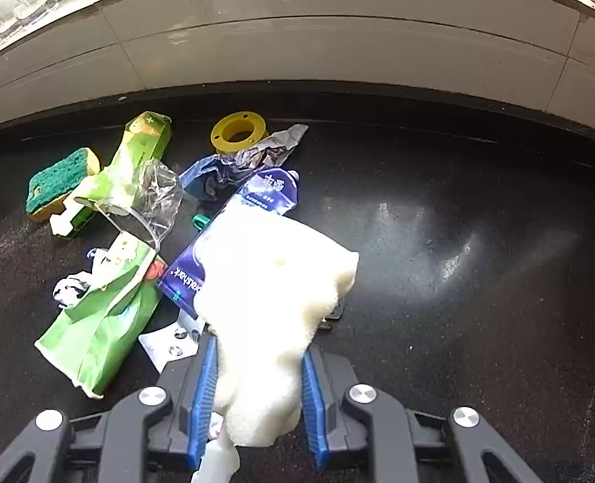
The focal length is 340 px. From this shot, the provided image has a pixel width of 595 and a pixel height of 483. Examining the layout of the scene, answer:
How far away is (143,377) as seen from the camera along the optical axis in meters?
0.243

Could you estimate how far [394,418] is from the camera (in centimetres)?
6.9

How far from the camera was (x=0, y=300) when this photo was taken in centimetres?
29.4

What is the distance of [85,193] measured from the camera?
0.921ft

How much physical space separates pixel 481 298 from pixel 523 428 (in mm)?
112

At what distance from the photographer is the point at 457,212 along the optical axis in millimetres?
277

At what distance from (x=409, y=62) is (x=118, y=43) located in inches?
11.79

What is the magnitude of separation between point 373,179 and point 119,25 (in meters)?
0.300

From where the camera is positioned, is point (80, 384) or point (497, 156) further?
point (497, 156)

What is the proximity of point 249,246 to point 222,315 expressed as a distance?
0.030m

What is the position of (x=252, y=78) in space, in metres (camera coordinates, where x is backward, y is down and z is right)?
(-0.324, -0.169, -0.043)

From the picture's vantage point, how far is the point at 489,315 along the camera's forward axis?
0.769ft

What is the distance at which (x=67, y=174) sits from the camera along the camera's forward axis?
1.065 ft

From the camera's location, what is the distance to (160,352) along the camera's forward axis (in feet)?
0.818

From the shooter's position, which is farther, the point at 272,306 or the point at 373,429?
the point at 272,306

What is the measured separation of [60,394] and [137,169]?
0.233 m

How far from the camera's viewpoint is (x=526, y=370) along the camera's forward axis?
0.210m

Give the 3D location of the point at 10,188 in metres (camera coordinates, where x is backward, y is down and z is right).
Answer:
(-0.384, -0.085, -0.436)

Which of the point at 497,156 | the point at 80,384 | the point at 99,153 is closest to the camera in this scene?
the point at 80,384

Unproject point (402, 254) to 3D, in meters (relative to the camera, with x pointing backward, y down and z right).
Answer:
(-0.267, 0.010, 0.084)

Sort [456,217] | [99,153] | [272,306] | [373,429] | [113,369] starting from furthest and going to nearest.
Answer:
[99,153], [456,217], [113,369], [272,306], [373,429]
